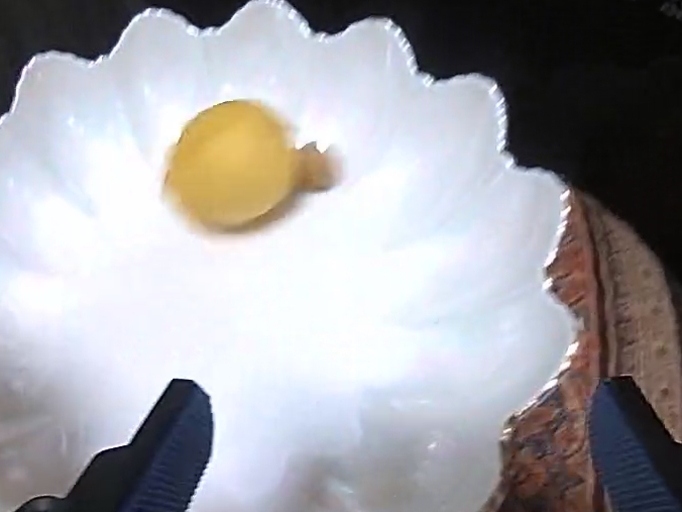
Is the round yellow fruit @ [236, 164] neither left of the centre nor in the exact middle of the photo?
no
Does a rightward nudge carry the round yellow fruit @ [236, 164] away from the centre or toward the centre of the image?
toward the centre
